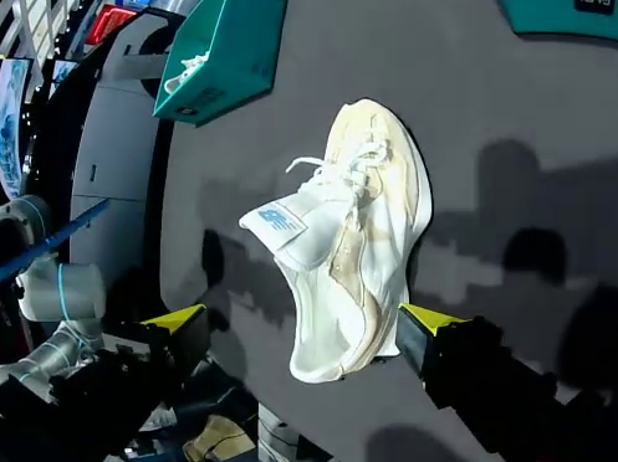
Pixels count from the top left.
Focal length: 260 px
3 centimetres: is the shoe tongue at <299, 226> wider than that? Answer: Yes.
